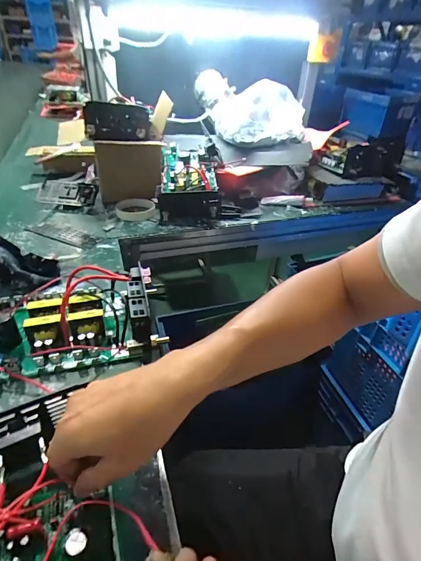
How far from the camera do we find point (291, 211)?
785 millimetres

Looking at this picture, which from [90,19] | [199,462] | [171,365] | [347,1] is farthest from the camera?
[347,1]

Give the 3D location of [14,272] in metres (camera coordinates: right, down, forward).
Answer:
(-0.283, -0.012, 0.473)

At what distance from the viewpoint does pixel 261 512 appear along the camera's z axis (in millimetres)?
413

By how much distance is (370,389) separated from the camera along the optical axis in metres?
0.80

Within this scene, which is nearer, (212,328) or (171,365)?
(171,365)

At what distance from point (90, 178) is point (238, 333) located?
2.429ft

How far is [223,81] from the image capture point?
1070 millimetres

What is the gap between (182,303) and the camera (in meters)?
1.63

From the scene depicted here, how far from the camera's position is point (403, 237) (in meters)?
0.28

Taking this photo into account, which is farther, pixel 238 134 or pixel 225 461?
pixel 238 134

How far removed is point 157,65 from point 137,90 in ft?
0.67

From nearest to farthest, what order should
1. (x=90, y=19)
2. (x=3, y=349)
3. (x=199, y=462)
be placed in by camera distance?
(x=3, y=349)
(x=199, y=462)
(x=90, y=19)

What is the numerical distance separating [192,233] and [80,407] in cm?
49.1

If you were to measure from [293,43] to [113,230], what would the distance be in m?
1.17

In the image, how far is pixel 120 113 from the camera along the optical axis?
2.204 feet

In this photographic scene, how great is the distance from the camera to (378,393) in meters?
0.77

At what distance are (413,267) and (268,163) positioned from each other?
58.5 cm

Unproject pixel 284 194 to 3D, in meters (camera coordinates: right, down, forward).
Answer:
(0.185, -0.215, 0.817)

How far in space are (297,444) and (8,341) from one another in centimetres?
97.9

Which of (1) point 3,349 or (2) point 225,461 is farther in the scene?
(2) point 225,461

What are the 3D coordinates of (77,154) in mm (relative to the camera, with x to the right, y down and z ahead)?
(-350, -330, 861)

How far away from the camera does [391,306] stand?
0.32m
